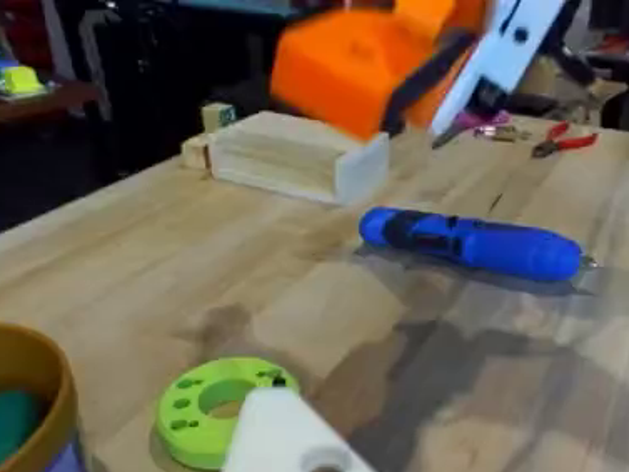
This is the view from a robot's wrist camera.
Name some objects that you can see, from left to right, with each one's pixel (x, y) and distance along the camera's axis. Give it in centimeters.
1. wooden block: [194, 150], 76.1 cm
2. green plastic ring: [196, 422], 36.8 cm
3. wooden block: [217, 115], 78.1 cm
4. wooden block: [279, 154], 69.8 cm
5. blue electric screwdriver: [528, 252], 52.3 cm
6. red pliers: [551, 144], 86.0 cm

